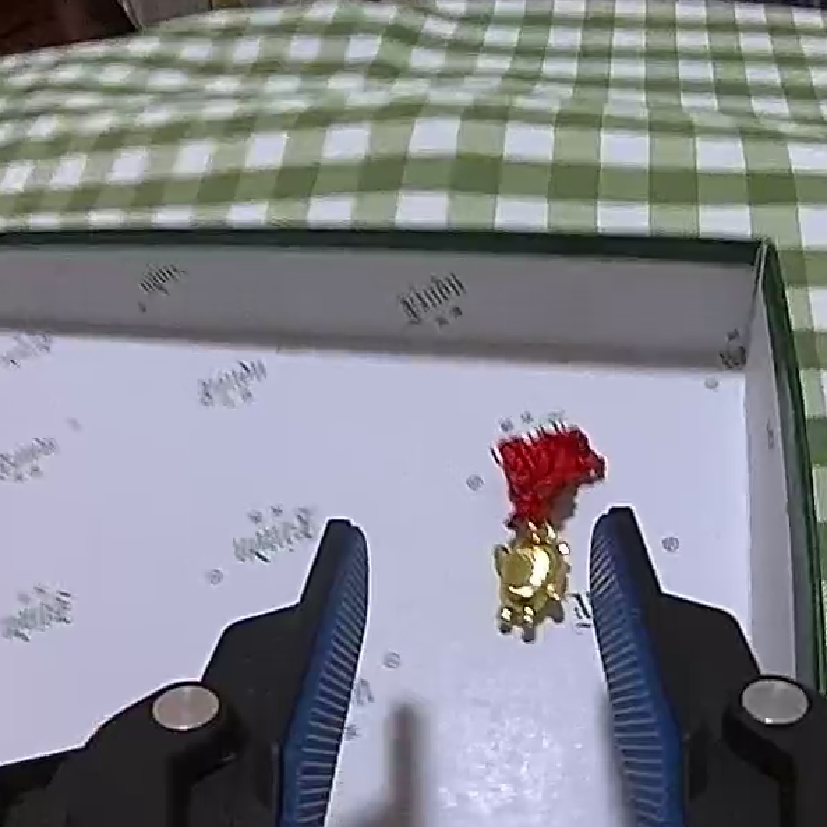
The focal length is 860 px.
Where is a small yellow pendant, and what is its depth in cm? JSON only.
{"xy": [536, 564], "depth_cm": 16.5}
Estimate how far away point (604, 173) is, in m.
0.248
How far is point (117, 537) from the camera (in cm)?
18.2
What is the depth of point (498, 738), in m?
0.143
